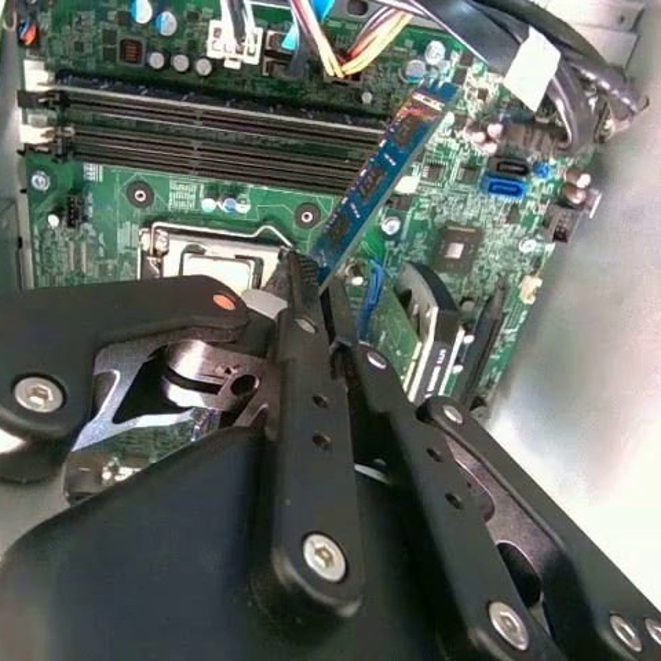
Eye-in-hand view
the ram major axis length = 6.1 cm
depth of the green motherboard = 24.5 cm
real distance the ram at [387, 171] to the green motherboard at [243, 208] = 10.2 cm
